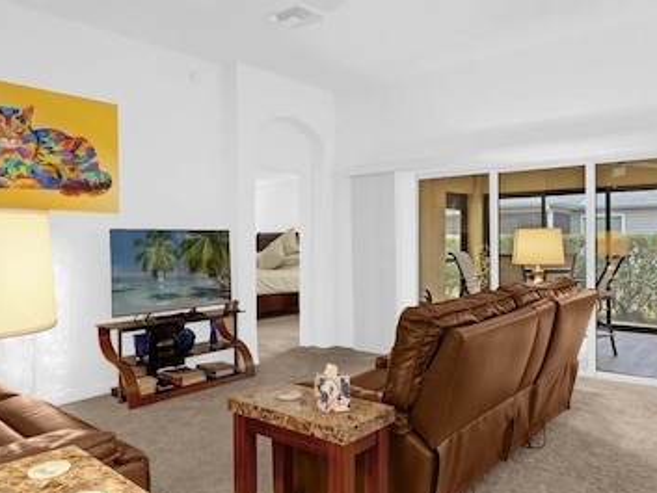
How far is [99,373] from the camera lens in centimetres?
446

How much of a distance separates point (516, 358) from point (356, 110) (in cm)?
427

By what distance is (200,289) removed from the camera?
488 cm

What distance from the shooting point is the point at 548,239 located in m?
4.24

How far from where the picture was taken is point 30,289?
114 cm

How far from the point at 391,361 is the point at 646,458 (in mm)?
1949

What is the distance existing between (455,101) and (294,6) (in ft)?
7.19

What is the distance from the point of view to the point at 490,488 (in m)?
2.72

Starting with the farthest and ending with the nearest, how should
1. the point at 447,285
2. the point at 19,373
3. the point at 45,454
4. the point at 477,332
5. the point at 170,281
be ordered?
the point at 447,285
the point at 170,281
the point at 19,373
the point at 477,332
the point at 45,454

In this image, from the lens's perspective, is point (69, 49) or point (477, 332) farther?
point (69, 49)

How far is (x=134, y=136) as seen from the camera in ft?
15.3

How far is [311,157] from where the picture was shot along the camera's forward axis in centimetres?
656

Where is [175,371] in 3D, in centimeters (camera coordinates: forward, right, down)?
(458, -128, 105)

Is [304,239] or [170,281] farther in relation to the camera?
[304,239]

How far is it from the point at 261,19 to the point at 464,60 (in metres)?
2.12

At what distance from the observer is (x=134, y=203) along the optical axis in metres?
4.66

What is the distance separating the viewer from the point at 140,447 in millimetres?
3305

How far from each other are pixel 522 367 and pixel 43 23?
4.10 metres

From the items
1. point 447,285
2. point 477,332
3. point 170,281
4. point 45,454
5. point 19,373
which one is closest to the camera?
point 45,454

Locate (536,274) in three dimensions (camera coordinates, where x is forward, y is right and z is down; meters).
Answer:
(4.43, 1.67, 0.22)

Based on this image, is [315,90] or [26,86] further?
[315,90]

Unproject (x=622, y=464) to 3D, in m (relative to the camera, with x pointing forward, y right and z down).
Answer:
(3.03, 1.61, 1.19)

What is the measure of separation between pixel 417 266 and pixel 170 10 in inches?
141
